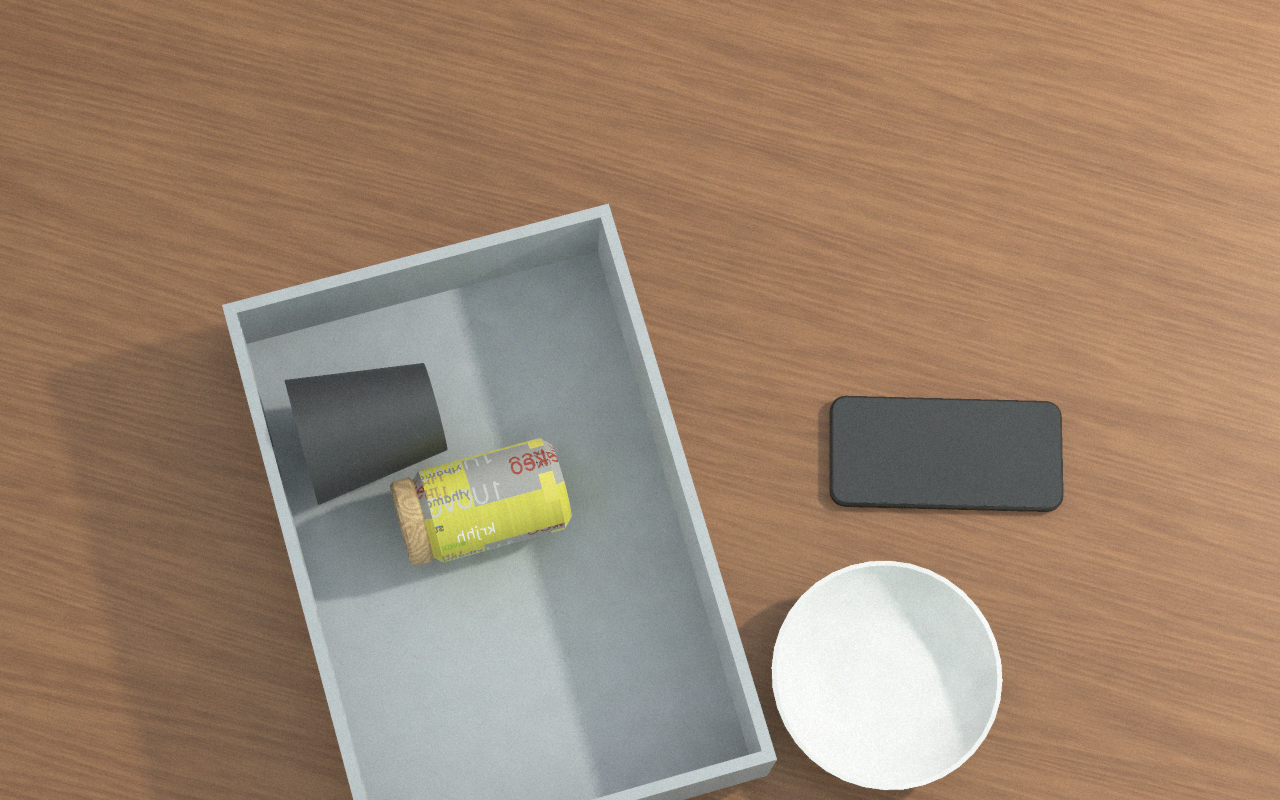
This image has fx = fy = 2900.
Along the camera's viewing axis, the jar at (482, 502) is 6.1 feet out.
Taking depth into account, the point at (37, 164) and the point at (130, 415) are 0.6 feet apart.
The camera's distance to the phone at (945, 453) comes out to 6.4 feet.
